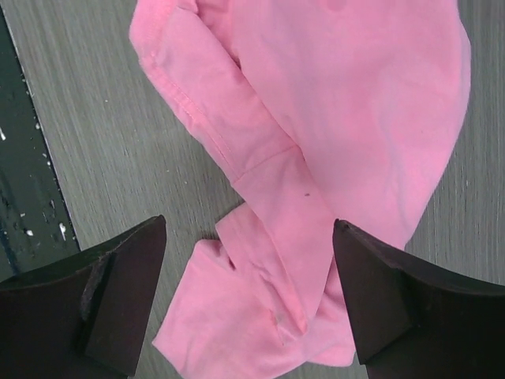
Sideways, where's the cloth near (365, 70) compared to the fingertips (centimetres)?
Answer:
That's 8.9cm to the right.
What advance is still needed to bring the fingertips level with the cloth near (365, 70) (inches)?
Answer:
5.5in along the approach axis.
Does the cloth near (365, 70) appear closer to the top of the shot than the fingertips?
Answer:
Yes.
